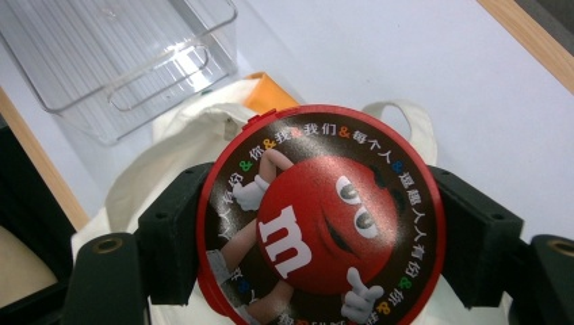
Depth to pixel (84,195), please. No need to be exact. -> 252 millimetres
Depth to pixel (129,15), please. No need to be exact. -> 304 millimetres
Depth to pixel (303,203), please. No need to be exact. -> 71 millimetres
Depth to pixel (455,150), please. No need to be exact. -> 308 millimetres
